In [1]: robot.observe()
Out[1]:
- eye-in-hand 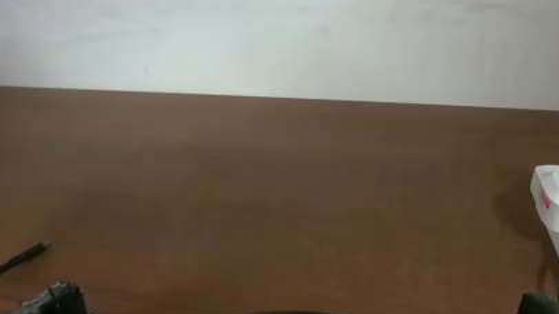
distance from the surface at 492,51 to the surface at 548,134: 4.8 inches.
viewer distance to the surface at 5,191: 18.4 inches.
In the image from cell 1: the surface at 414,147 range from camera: 19.5 inches.
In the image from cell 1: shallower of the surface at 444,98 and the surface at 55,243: The surface at 55,243.
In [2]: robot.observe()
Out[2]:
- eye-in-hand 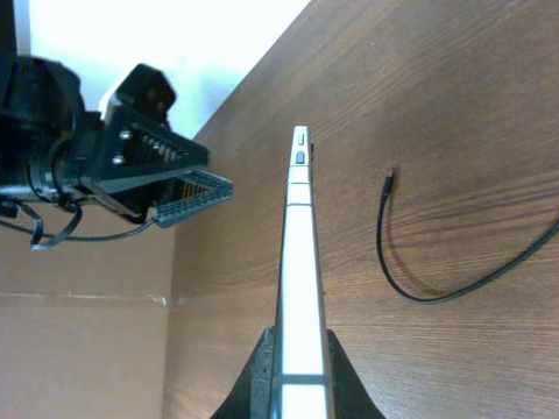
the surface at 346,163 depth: 17.6 inches.
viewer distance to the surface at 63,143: 13.0 inches.
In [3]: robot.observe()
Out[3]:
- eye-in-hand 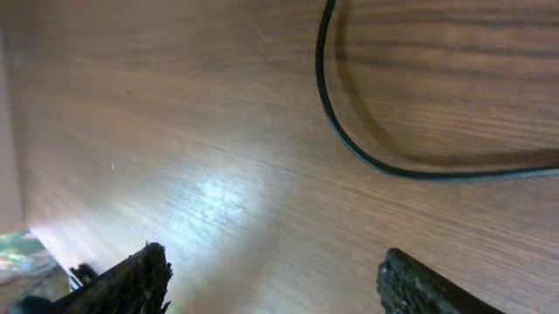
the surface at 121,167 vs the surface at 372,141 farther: The surface at 121,167.
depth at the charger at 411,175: 5.5 inches.
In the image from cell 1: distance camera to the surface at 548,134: 20.0 inches.
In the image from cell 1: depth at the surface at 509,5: 20.0 inches.
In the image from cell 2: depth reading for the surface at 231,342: 25.2 inches.
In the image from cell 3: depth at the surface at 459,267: 5.4 inches.
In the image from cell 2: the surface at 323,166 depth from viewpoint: 19.1 inches.
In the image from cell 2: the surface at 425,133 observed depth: 13.7 inches.
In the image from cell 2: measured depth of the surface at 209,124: 36.8 inches.
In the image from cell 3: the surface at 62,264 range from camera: 20.7 inches.
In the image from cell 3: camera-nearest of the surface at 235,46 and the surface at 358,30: The surface at 358,30.
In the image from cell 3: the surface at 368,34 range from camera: 5.9 inches.
